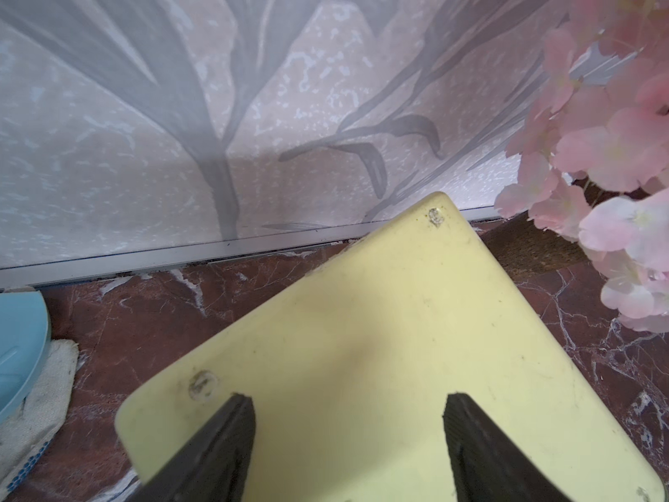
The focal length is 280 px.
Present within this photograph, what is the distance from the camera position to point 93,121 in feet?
0.674

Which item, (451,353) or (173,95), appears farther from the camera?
(173,95)

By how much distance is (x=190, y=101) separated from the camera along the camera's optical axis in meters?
0.210

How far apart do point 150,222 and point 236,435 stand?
0.301 meters

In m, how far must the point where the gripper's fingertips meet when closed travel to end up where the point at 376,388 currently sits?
0.024

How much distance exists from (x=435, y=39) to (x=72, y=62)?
0.242 meters

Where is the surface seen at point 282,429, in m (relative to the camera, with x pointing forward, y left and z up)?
(0.103, 0.018, -0.061)

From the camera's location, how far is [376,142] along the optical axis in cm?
30.1

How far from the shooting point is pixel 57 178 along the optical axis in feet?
0.782

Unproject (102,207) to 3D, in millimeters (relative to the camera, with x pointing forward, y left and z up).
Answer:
(281, 222, 39)

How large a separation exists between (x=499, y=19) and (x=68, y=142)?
13.35 inches

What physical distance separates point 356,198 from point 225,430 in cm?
33.7

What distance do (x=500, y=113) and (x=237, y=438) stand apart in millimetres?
377

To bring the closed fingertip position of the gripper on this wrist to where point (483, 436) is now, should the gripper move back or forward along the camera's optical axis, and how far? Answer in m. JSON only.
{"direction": "back", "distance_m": 0.026}

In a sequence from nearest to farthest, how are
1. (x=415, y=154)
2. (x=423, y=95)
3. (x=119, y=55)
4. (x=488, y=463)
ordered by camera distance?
(x=488, y=463), (x=119, y=55), (x=423, y=95), (x=415, y=154)

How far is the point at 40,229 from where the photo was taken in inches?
11.23

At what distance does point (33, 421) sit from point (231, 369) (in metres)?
0.285

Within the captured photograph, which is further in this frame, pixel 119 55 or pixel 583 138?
pixel 119 55

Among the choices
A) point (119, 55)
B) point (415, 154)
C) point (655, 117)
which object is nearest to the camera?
point (655, 117)

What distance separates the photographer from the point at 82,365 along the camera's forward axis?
285mm

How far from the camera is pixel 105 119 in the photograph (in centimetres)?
20.6

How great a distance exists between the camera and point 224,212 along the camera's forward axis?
1.111 feet

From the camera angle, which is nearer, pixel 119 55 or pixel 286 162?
pixel 119 55

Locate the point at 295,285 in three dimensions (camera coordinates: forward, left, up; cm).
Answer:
(12.6, 1.7, -1.4)

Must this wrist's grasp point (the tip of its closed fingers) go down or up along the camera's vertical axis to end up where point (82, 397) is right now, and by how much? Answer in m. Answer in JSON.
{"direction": "down", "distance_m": 0.079}

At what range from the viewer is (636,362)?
460 mm

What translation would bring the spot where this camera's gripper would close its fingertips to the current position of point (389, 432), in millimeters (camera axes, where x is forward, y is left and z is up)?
(15, -17, -17)
